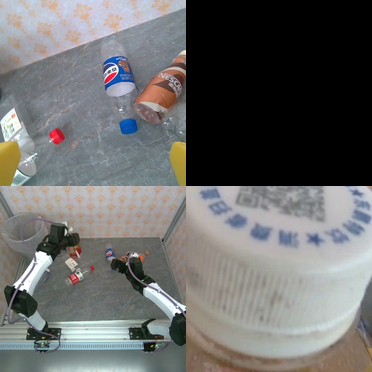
| estimated depth of the white-capped bottle at column 279, row 232 (inches) | 2.3 |
| pixel column 277, row 218 camera distance (inches) | 2.4 |
| pixel column 256, row 361 camera distance (inches) | 2.5 |
| range to pixel column 221, row 342 (inches) | 2.5 |
